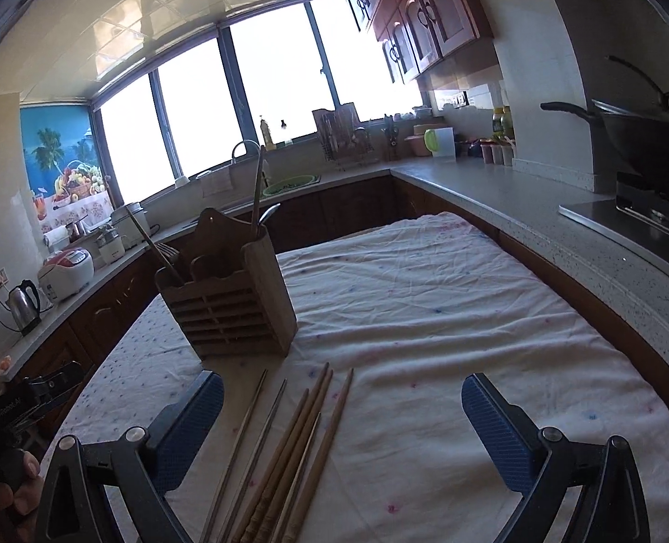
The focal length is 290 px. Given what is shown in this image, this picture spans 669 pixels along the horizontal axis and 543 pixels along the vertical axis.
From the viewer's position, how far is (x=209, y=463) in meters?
0.201

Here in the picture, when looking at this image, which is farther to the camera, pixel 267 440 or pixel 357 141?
pixel 357 141

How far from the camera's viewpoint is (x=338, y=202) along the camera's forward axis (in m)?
1.362

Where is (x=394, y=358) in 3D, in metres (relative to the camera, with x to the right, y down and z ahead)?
(0.061, 0.088, 0.276)

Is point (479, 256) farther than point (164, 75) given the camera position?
No

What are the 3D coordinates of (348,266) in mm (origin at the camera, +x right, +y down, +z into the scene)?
(24, -9, 509)

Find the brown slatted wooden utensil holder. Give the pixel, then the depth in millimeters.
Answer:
(235,311), 308 millimeters

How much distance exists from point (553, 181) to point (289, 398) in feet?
2.578

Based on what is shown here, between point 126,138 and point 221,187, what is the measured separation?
45.14 inches

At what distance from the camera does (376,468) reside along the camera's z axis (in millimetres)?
174

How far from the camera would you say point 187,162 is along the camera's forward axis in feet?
6.334

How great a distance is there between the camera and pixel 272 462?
193 millimetres

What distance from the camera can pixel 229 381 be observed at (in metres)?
0.306

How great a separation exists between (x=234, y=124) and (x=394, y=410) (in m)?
2.175

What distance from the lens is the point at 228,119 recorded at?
181.9cm

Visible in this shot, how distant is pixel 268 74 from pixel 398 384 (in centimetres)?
219.1

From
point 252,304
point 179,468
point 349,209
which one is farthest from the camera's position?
point 349,209

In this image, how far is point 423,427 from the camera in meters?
0.196
